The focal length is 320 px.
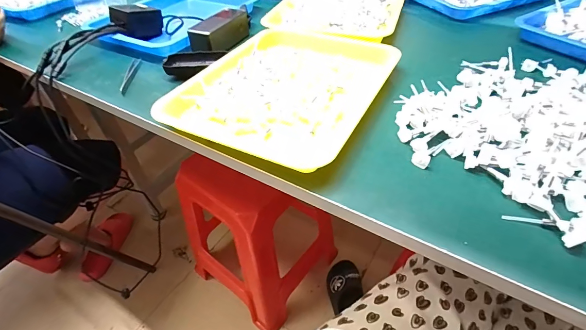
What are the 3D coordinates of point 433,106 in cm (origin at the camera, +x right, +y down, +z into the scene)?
(18.2, -7.6, 41.4)

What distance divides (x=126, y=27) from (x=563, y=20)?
2.761 ft

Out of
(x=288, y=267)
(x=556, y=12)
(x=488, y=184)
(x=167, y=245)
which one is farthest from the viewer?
(x=167, y=245)

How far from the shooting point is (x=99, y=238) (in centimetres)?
110.0

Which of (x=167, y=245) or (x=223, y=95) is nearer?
(x=223, y=95)

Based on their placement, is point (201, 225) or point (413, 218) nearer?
point (413, 218)

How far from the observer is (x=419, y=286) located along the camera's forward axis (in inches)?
17.50

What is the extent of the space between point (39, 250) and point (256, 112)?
3.305 ft

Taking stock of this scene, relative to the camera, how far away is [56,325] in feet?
3.31

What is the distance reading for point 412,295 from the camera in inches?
17.26

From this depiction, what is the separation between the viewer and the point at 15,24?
0.76m

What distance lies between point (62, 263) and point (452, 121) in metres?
1.28

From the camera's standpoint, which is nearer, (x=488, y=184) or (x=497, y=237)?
(x=497, y=237)

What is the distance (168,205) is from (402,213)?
1.12 m

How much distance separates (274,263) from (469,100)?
1.865 feet

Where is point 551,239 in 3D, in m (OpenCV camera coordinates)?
(0.237, 0.068, 0.293)

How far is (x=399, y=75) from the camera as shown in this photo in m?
0.51

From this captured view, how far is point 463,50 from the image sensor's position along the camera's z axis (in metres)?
0.56

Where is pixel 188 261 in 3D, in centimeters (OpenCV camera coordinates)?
(-36.3, 33.6, 111.3)

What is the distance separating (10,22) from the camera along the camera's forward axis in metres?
0.75

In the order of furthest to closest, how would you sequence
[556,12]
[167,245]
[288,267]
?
[167,245] > [288,267] > [556,12]

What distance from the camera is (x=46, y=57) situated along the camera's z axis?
1.910 feet

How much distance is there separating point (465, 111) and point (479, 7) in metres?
0.39
